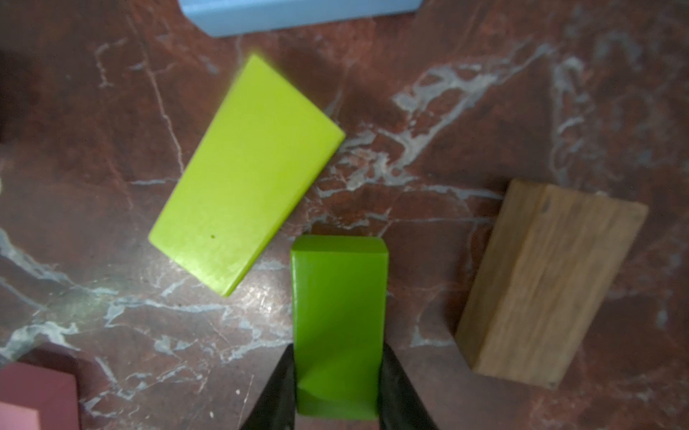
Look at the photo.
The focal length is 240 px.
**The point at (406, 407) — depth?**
Looks like 6.4 cm.

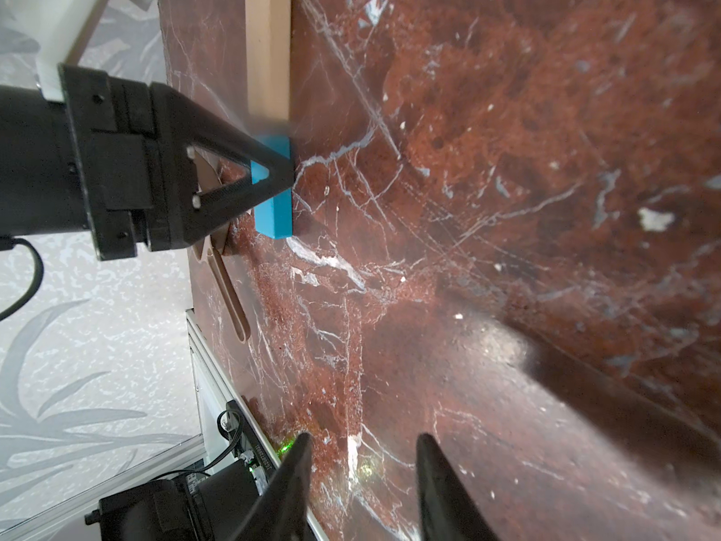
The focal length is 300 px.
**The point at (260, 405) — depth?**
Looks like 32.8 cm.

